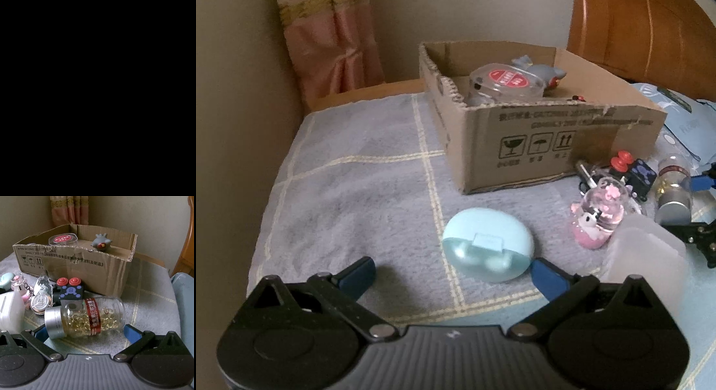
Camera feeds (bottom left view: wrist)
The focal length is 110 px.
Operator: What depth would a depth sensor at the camera report for the frosted white box at (1,311)?
Robot: 0.104 meters
Operator: What depth would a depth sensor at the camera report for the grey toy at (100,243)?
Robot: 0.266 meters
Operator: What depth would a depth sensor at the camera report for the cardboard box at (77,265)?
Robot: 0.167 meters
Operator: What depth would a depth sensor at the camera report for the spot at (71,346)?
Robot: 0.127 meters
Operator: What depth would a depth sensor at the camera report for the spot at (101,329)?
Robot: 0.112 meters
Operator: What depth would a depth sensor at the camera report for the spot at (142,319)?
Robot: 0.167 meters
Operator: For the spot at (133,240) and the spot at (173,279), whose distance to the camera is larger?
Robot: the spot at (173,279)
